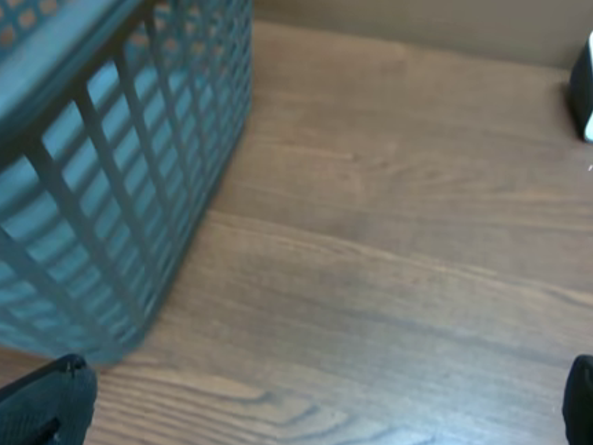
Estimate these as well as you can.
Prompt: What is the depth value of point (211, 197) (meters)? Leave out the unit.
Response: 0.487

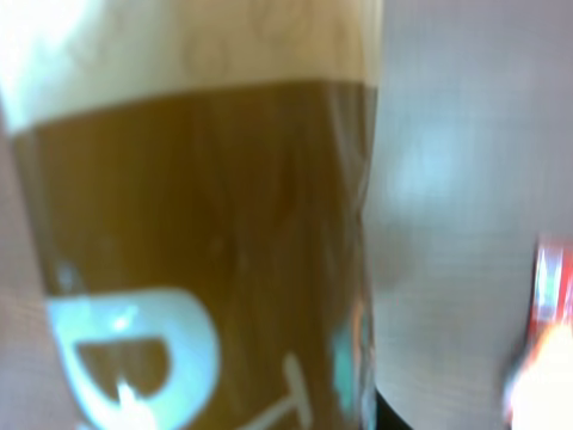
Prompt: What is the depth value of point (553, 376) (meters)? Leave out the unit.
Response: 0.294

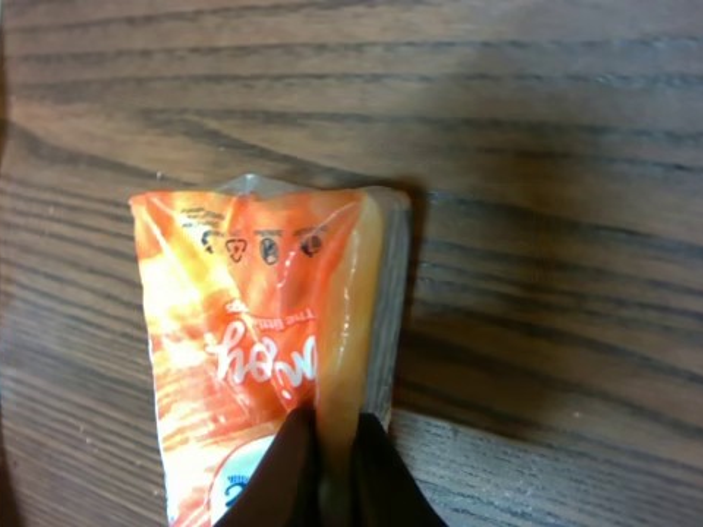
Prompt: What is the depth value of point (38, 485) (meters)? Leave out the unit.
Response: 0.151

